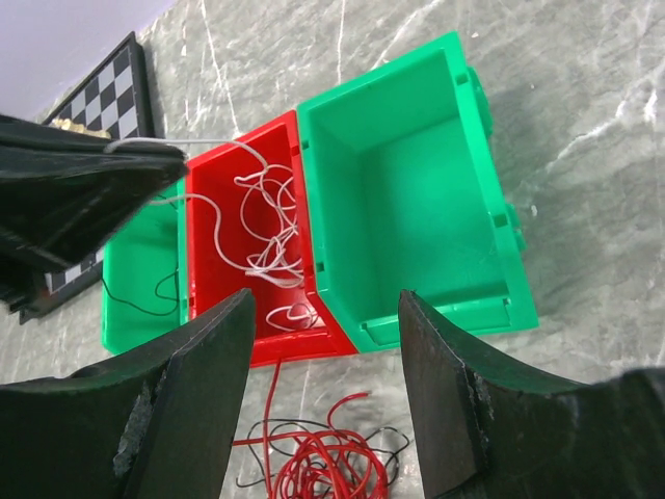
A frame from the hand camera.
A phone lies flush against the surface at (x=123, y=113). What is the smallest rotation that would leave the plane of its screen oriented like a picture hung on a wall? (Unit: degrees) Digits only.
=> 89
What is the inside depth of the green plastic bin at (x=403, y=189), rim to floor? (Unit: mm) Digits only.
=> 77
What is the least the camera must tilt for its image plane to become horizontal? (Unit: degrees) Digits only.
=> 33
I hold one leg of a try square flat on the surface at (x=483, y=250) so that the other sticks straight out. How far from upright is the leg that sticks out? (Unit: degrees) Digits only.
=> 1
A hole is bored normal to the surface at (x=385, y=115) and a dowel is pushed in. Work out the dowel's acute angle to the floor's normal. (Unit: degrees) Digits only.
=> 89
